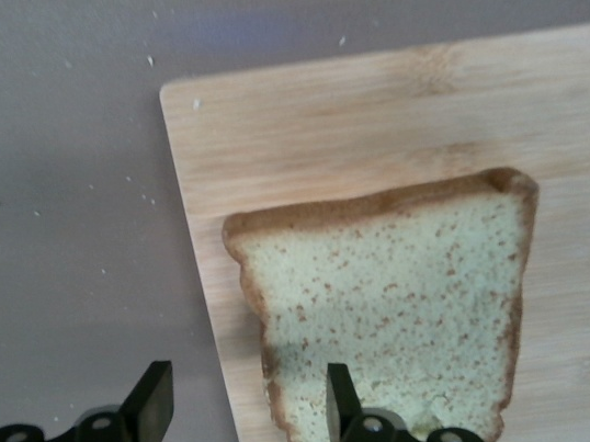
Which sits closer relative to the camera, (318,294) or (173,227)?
(318,294)

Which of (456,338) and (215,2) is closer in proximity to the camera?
(215,2)

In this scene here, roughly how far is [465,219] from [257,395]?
0.127m

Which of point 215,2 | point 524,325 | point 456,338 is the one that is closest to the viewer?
point 215,2

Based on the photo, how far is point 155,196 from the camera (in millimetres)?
179

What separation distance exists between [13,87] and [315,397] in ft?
0.578

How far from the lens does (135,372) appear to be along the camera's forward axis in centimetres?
21.1

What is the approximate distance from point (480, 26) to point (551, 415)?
193 mm

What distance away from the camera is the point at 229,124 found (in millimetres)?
157

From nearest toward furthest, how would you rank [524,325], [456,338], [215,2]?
[215,2] < [456,338] < [524,325]

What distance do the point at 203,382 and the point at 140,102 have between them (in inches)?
5.51

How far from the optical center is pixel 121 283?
19.3 centimetres

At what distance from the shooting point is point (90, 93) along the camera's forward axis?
6.40 inches

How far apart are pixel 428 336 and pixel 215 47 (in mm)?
141

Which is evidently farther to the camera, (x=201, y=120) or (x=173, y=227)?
(x=173, y=227)

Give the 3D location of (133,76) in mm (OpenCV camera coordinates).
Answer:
(-62, -56, 161)

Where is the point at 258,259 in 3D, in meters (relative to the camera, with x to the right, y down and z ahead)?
(-0.014, 0.014, 0.158)

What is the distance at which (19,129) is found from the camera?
6.52 inches

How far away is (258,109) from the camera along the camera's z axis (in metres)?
0.156

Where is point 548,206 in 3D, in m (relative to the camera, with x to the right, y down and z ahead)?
(0.104, -0.006, 0.177)

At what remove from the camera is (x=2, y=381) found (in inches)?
8.23

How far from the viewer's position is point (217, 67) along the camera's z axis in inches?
6.38

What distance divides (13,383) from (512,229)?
245 mm
